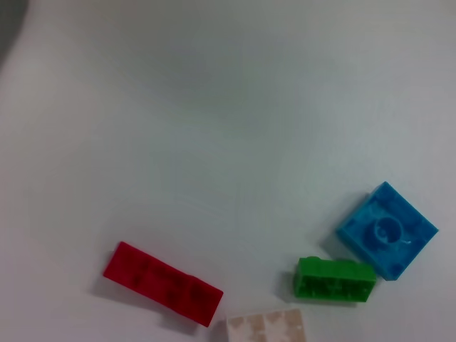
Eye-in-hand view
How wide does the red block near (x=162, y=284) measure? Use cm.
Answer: 1.5
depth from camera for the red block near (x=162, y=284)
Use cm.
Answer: 18.2
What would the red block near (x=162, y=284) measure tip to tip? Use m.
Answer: 0.049
